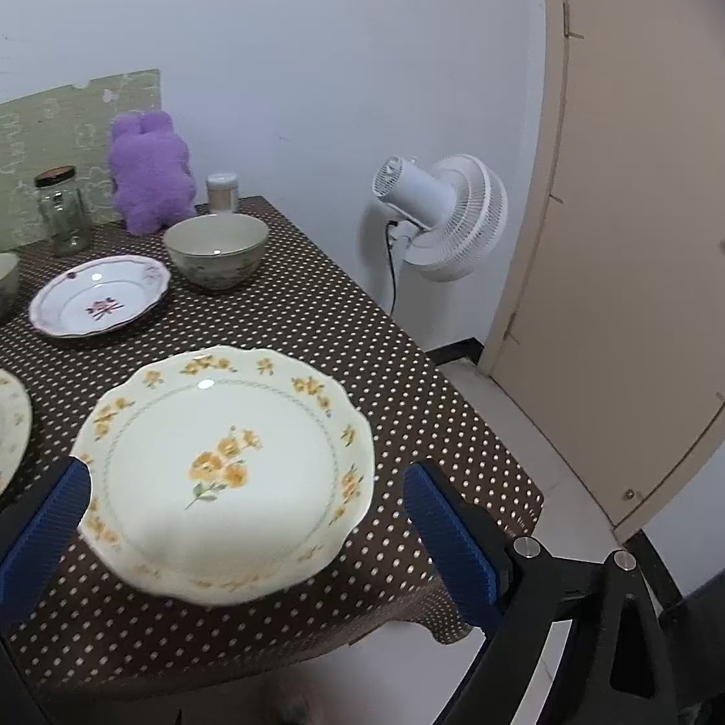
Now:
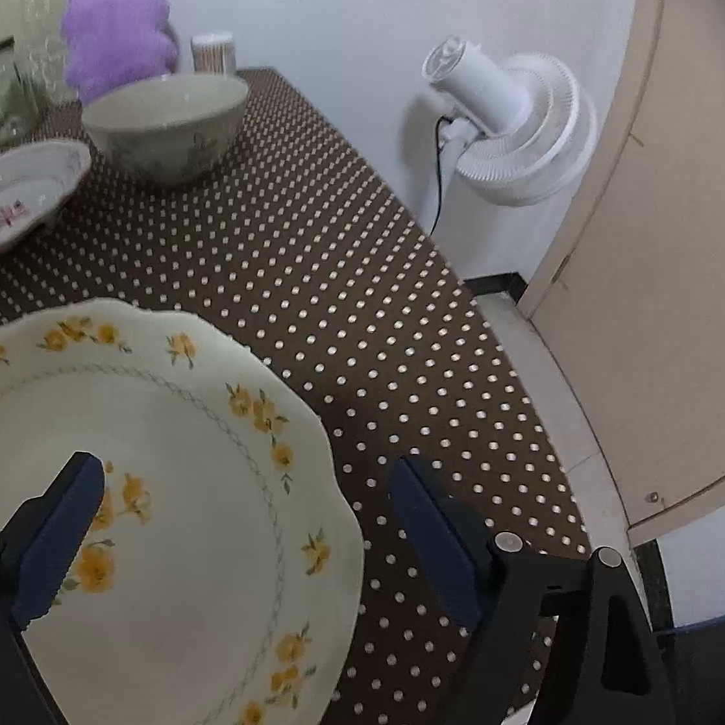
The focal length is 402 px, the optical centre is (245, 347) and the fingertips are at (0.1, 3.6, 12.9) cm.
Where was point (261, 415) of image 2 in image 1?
[311, 387]
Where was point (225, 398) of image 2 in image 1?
[291, 384]
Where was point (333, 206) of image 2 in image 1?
[326, 301]
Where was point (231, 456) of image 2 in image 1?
[298, 411]
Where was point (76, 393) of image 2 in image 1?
[205, 396]
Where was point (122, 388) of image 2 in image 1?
[232, 390]
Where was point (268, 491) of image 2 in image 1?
[319, 421]
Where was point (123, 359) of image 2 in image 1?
[232, 375]
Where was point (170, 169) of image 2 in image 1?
[225, 280]
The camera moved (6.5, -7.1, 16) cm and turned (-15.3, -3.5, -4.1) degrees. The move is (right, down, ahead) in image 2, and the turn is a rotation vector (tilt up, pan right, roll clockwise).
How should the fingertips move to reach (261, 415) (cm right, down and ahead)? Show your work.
Match in image 1: (311, 387)
Lens distortion: small
With the camera's turn undone = (311, 387) rotated by (15.3, 3.5, 4.1) degrees = (338, 284)
Parallax in y = 284 − 415 = -131 px
Pixels from centre = 284 − 347 = -63 px
Depth = (focal length × move down − pixels from centre × move ahead) / parallax = (402 × (-7.1) − (-63) × 16) / (-131) = (-2854.2 − (-1008)) / (-131) = -1846.2 / (-131) = 14.1 cm
Right of the camera = (x − centre x) × depth / focal length = (261 − 245) × 14.1 / 402 = 0.6 cm
Down from the camera = (y − centre y) × depth / focal length = (415 − 347) × 14.1 / 402 = 2.4 cm
Offset = (right, down, depth) − fingertips = (0.6, 2.4, 14.1) − (0.1, 3.6, 12.9) = (0.5, -1.2, 1.2) cm
Between the fingers? maybe
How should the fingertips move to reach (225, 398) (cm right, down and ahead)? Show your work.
Match in image 1: (291, 384)
Lens distortion: small
With the camera's turn undone = (291, 384) rotated by (15.3, 3.5, 4.1) degrees = (318, 280)
Parallax in y = 280 − 398 = -118 px
Pixels from centre = 280 − 347 = -67 px
Depth = (focal length × move down − pixels from centre × move ahead) / parallax = (402 × (-7.1) − (-67) × 16) / (-118) = (-2854.2 − (-1072)) / (-118) = -1782.2 / (-118) = 15.1 cm
Right of the camera = (x − centre x) × depth / focal length = (225 − 245) × 15.1 / 402 = -0.8 cm
Down from the camera = (y − centre y) × depth / focal length = (398 − 347) × 15.1 / 402 = 1.9 cm
Offset = (right, down, depth) − fingertips = (-0.8, 1.9, 15.1) − (0.1, 3.6, 12.9) = (-0.9, -1.7, 2.2) cm
Between the fingers? no
